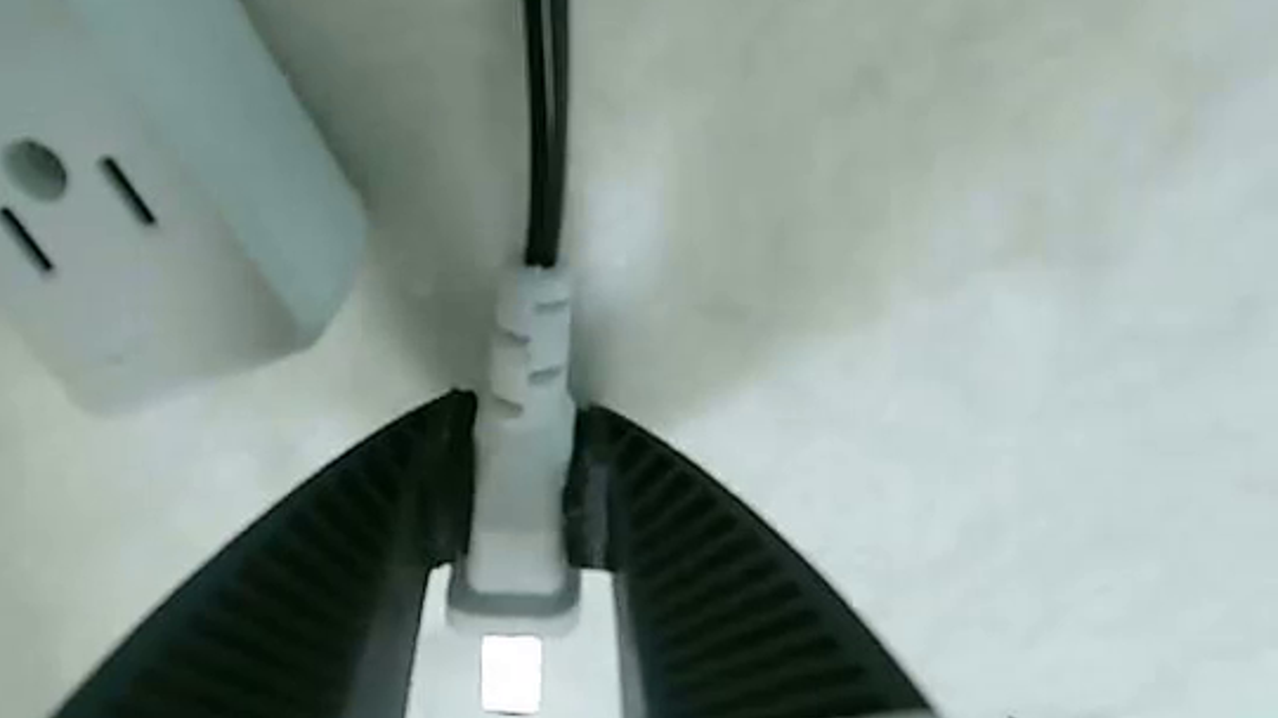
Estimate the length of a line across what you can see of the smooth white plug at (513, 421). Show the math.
Physical size ≈ 4.2 cm
Edge pixels: (513, 270), (513, 634)
Size in the image = 634 - 270 = 364 px
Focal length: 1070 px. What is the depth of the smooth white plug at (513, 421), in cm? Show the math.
Distance = focal length · physical size / size in the image = 1070 · 4.2 / 364 = 12.3 cm
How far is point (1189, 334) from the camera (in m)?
0.112
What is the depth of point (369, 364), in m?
0.126
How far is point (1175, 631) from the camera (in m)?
0.133
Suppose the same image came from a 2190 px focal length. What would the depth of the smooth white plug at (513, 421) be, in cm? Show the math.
Distance = focal length · physical size / size in the image = 2190 · 4.2 / 364 = 25.3 cm
